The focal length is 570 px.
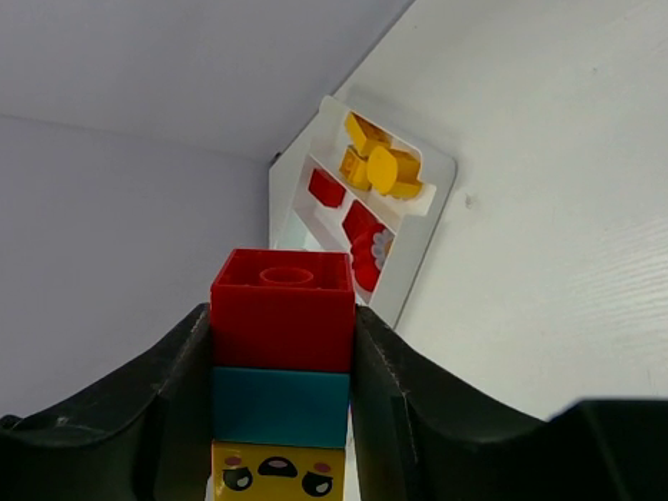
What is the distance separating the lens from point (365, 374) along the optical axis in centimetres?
11.2

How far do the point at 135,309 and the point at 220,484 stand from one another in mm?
759

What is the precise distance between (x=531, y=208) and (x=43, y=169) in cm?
72.7

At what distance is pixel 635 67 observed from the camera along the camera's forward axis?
0.366 meters

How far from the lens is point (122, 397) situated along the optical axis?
0.273ft

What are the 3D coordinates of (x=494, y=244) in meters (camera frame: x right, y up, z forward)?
(0.127, 0.005, 0.462)

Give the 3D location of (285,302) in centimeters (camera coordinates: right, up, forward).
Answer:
(-1.1, -1.2, 12.5)

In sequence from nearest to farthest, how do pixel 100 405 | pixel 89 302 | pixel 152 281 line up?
pixel 100 405
pixel 89 302
pixel 152 281

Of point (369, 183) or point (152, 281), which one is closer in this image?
point (369, 183)

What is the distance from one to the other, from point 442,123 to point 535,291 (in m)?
0.198

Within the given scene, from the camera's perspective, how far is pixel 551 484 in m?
0.041

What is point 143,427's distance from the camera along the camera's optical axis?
0.072m

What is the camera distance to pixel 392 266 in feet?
1.752

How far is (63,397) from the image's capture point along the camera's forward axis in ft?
2.489

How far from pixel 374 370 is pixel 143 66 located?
0.745 meters

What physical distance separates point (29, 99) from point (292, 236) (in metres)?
0.447

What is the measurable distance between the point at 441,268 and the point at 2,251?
631mm

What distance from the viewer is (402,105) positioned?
611 millimetres

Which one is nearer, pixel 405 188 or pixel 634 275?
pixel 634 275

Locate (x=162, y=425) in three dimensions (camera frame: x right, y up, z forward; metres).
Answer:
(-0.024, -0.025, 0.079)

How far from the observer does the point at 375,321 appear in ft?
0.428

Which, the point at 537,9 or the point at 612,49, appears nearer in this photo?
the point at 612,49

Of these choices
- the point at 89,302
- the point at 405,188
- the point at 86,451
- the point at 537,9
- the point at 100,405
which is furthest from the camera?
the point at 89,302
